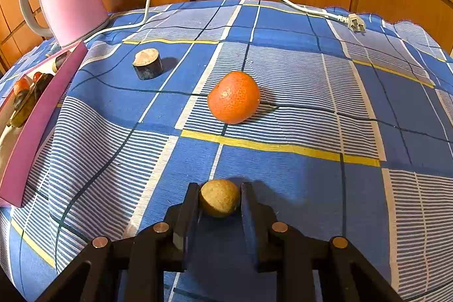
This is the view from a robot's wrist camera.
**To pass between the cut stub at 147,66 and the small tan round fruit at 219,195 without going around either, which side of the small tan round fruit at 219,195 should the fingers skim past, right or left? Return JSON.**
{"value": "left"}

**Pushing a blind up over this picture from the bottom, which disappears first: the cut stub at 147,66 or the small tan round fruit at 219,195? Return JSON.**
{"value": "the small tan round fruit"}

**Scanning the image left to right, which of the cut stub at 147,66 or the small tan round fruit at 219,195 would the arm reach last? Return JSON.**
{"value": "the small tan round fruit"}

